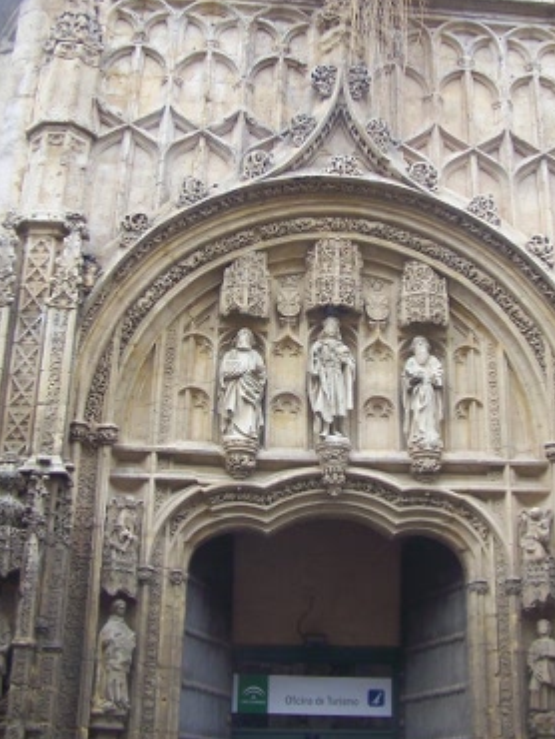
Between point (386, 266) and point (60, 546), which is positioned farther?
point (386, 266)

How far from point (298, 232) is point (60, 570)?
484cm

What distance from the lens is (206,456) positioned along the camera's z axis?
514 inches

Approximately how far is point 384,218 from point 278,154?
146 cm

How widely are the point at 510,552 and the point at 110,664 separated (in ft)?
14.1

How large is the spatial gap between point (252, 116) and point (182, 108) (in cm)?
85

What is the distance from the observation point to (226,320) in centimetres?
1377

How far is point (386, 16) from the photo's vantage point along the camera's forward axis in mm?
14718

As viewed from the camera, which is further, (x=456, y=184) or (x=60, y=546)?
(x=456, y=184)

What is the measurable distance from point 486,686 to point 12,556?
196 inches

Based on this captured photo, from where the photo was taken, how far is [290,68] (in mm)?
14892

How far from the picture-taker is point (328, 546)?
1586 cm

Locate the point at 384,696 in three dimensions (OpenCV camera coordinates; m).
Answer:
(1.33, 4.04, 15.04)

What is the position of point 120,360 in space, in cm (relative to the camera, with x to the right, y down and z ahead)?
(-169, -10, 1315)

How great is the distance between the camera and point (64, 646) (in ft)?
38.5

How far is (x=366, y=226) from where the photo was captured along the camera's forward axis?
14.2 meters

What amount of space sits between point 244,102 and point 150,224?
2077mm

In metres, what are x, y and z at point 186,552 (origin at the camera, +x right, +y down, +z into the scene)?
(-0.95, 1.91, 12.76)

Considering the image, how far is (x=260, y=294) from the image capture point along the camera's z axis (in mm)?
13698

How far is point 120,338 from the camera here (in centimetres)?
1321

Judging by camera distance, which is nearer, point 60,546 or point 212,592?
point 60,546
